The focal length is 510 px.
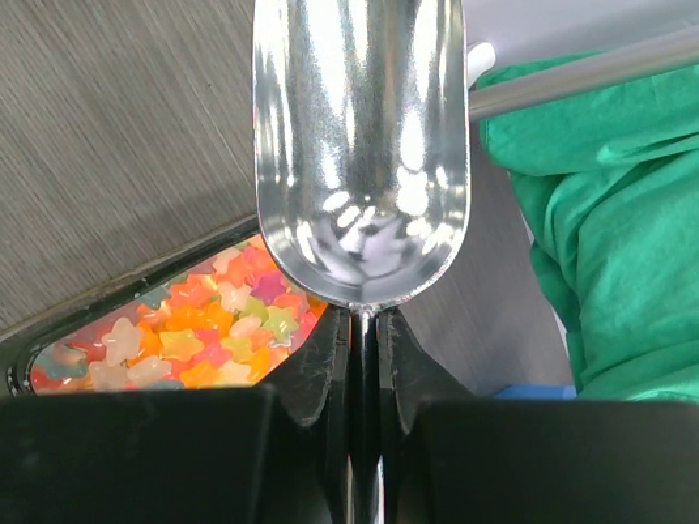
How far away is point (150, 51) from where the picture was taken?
27.6 centimetres

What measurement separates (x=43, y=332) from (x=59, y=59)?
5.26 inches

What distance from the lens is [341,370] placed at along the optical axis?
0.319 ft

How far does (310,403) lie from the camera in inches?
3.11

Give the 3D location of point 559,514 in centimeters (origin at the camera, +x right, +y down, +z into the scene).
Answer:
(1.2, 1.5, 2.9)

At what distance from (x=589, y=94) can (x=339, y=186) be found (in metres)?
0.33

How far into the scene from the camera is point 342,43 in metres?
0.14

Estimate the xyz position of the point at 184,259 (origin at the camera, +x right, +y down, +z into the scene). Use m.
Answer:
(-0.072, -0.001, 0.228)

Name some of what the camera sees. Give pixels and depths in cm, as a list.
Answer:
- empty metal scoop (358, 115): 14.1 cm

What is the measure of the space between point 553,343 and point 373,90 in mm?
625

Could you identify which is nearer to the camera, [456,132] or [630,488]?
[630,488]

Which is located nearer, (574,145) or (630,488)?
(630,488)

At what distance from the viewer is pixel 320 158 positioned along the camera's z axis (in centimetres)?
14.4

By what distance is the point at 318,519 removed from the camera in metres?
0.07

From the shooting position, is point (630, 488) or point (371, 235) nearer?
point (630, 488)

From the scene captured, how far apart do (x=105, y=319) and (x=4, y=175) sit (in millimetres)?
73

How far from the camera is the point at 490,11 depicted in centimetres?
53.1

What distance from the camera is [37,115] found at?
233 mm
